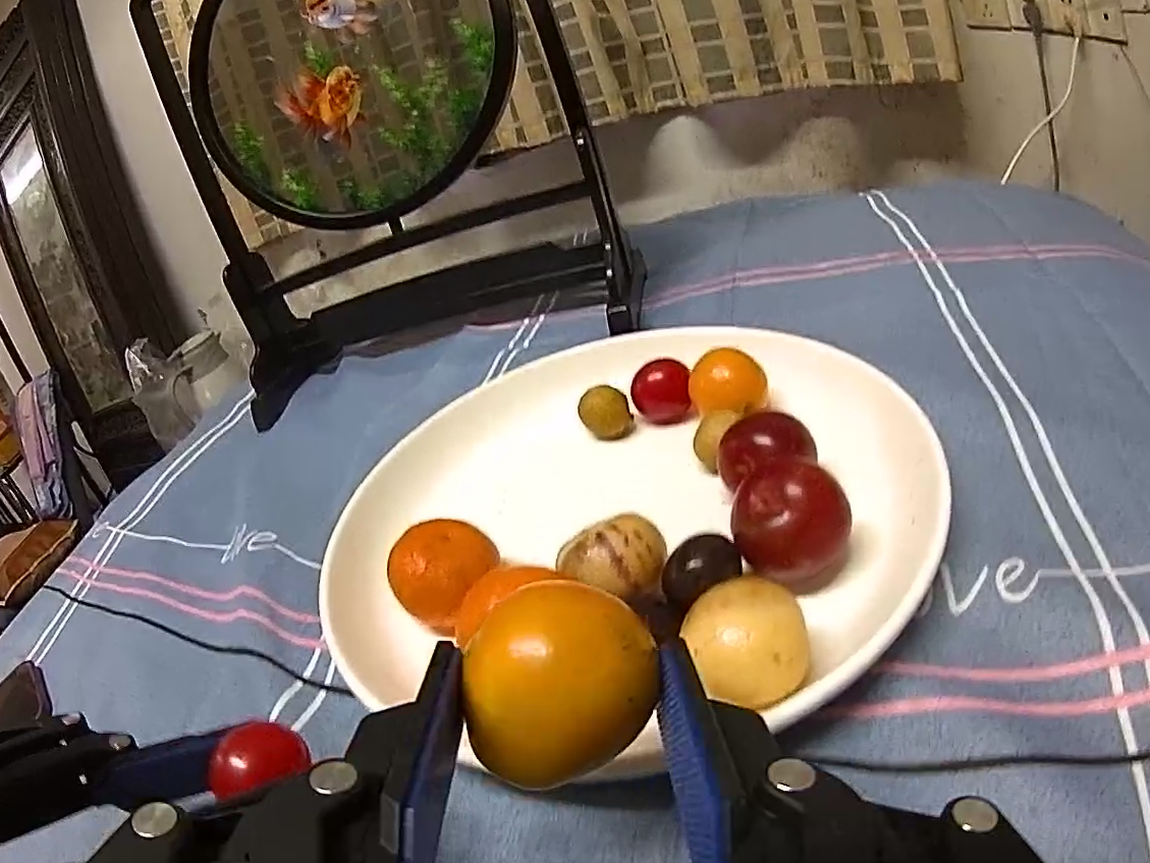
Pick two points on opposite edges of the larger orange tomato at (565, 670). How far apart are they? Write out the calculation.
Physical size ≈ 3.6 cm
Opposite edges: (463, 684), (656, 659)
Size in the image = √((656 - 463)² + (684 - 659)²) = 195 px
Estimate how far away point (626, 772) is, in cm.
14.8
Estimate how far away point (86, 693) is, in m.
0.29
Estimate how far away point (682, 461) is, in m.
0.29
